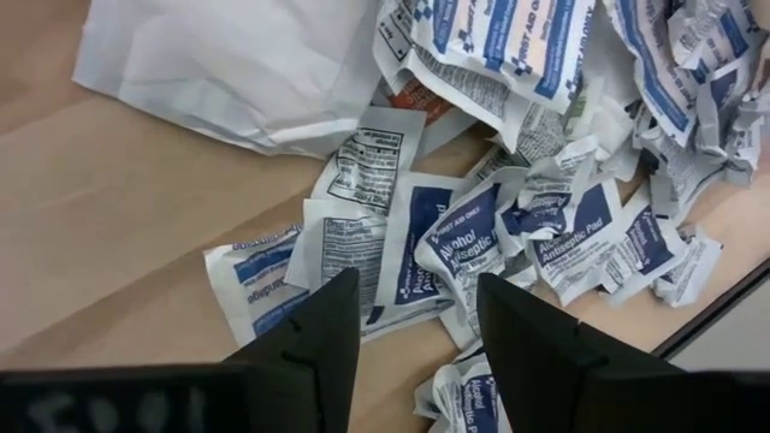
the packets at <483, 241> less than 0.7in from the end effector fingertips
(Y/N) N
